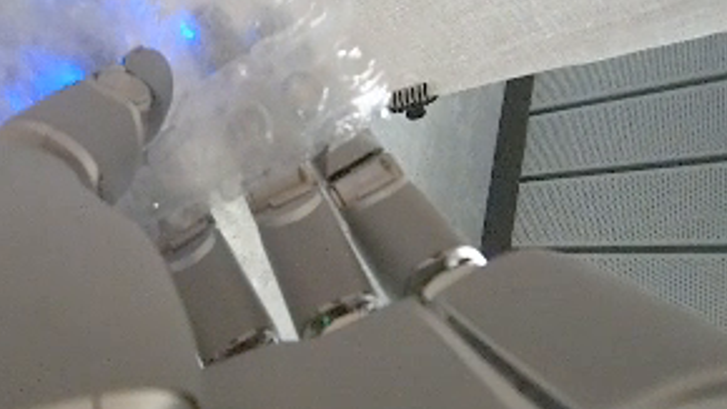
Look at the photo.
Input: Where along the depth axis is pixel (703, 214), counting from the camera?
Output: 1.468 m
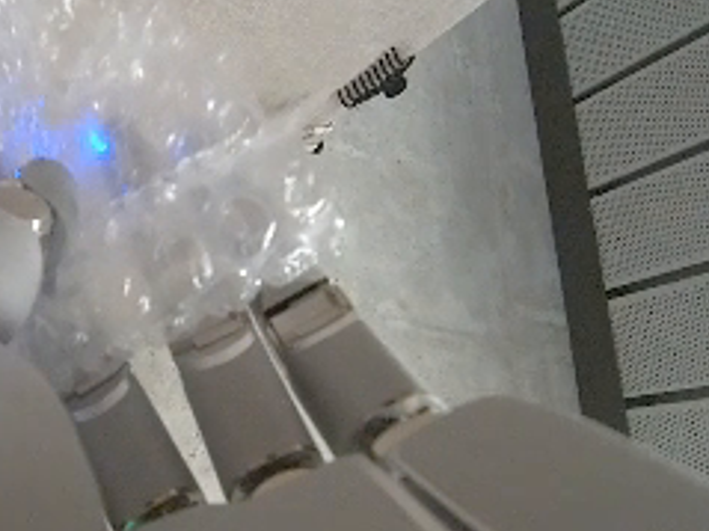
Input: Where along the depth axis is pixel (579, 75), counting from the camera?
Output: 1.643 m
